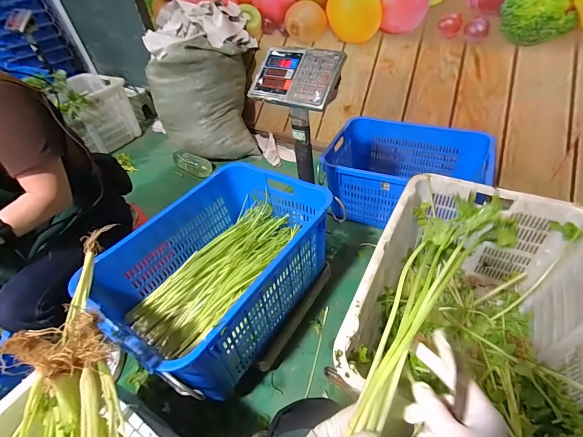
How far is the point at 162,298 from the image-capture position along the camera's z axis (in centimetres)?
88.2

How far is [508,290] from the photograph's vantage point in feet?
3.24

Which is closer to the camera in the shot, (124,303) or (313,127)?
(124,303)

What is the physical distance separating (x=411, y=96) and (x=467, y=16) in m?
0.31

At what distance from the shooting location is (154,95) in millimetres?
1583

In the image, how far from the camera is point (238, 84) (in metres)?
1.62

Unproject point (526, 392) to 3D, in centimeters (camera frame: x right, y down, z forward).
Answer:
(46.5, 34.4, 57.6)

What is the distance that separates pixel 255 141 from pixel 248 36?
535 millimetres

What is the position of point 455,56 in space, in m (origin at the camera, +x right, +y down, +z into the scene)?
(0.644, -0.634, 1.176)

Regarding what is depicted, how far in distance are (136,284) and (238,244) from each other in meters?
0.30

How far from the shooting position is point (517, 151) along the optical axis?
1.30m

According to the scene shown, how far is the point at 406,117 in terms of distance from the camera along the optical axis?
52.64 inches

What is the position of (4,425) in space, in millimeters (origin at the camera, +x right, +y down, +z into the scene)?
(-529, 383, 582)

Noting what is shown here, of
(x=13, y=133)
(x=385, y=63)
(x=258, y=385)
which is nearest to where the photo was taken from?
(x=13, y=133)

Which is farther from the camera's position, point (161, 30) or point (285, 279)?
point (161, 30)

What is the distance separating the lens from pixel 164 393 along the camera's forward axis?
0.89 m

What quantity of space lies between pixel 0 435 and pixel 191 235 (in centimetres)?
58.3

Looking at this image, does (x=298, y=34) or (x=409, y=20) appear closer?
(x=409, y=20)

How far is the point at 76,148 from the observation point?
0.83m

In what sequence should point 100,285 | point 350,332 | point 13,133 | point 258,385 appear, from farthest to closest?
1. point 258,385
2. point 100,285
3. point 13,133
4. point 350,332

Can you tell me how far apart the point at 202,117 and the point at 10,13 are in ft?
5.13

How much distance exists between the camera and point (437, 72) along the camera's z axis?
1.21m

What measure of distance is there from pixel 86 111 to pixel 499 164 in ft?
6.95
